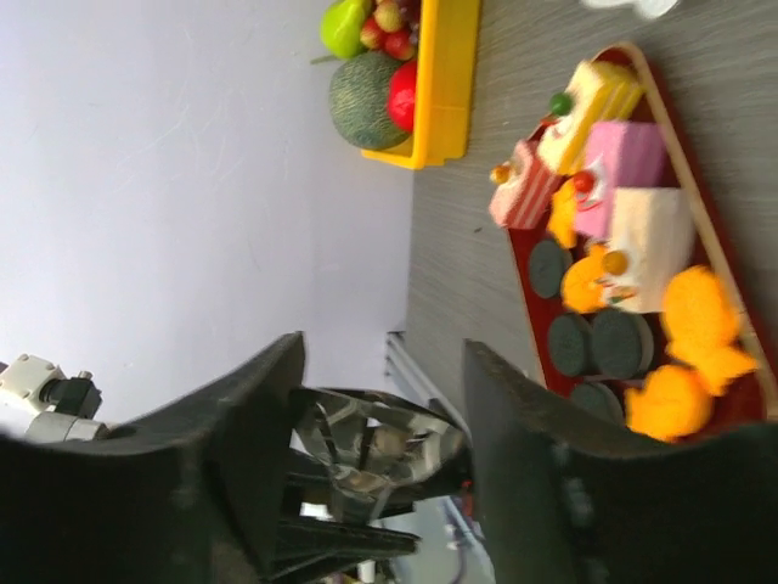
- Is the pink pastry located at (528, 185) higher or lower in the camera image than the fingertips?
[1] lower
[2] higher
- 2
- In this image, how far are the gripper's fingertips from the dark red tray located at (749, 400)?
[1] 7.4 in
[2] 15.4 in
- 1
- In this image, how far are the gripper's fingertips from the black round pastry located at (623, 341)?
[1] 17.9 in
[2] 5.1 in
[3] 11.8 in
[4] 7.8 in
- 4
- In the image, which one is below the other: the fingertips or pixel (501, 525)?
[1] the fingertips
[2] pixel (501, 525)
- 2
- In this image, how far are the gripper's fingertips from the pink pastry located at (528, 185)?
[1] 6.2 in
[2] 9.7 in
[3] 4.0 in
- 2
